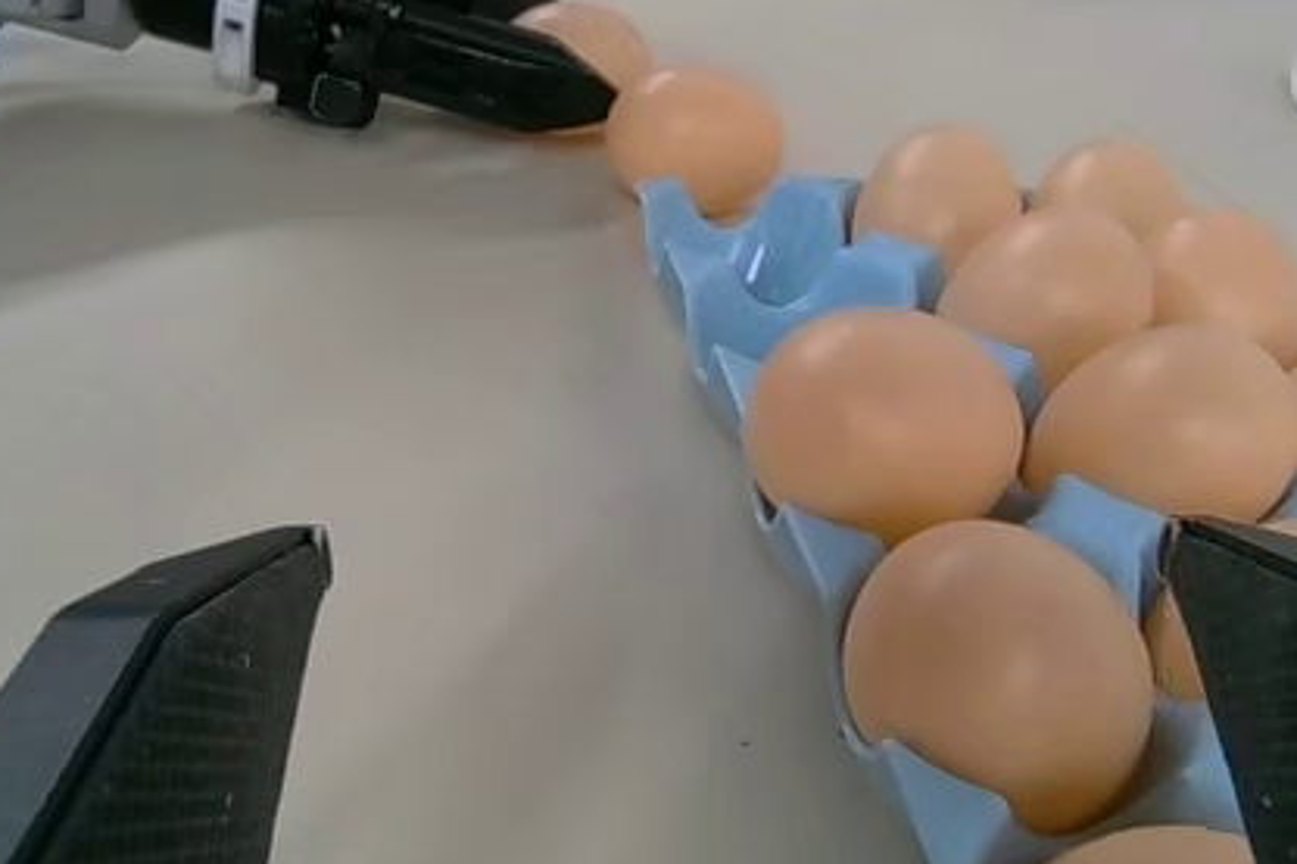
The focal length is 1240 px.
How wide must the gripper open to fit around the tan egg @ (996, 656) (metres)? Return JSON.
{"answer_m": 0.043}
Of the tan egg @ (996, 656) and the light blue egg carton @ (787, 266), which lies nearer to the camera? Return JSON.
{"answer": "tan egg"}
